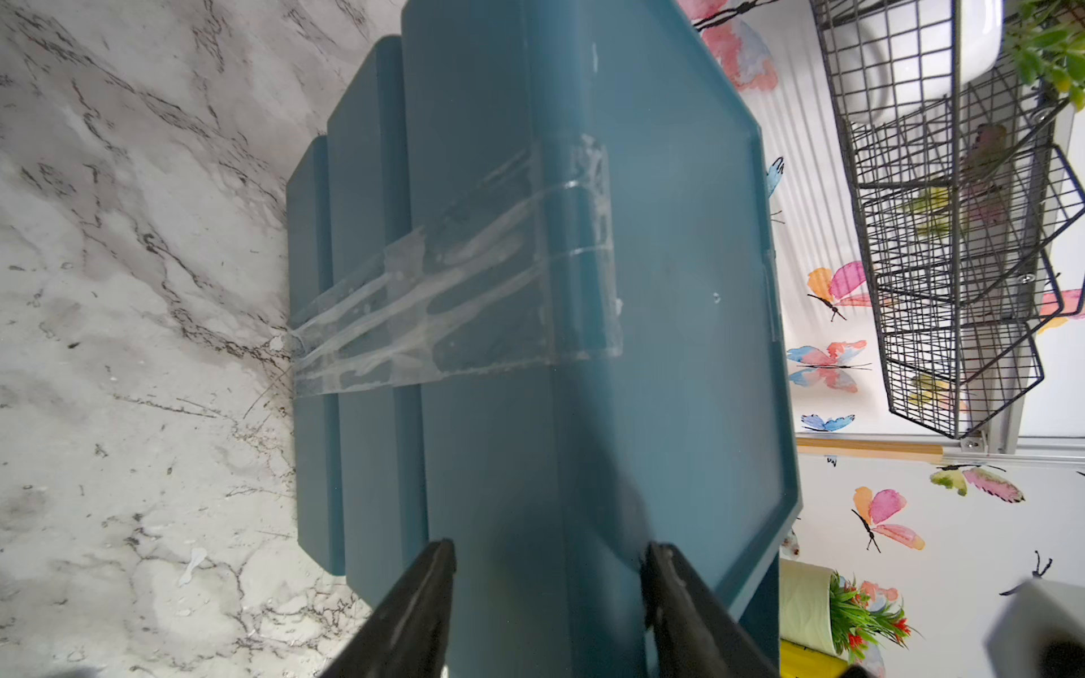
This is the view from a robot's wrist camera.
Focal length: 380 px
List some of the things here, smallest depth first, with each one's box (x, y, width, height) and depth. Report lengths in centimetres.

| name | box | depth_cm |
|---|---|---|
| white container | [825, 0, 178, 125] | 21.7 |
| potted plant | [779, 560, 133, 108] | 50.2 |
| white container | [779, 559, 57, 97] | 50.8 |
| green leafy plant | [829, 572, 84, 88] | 50.9 |

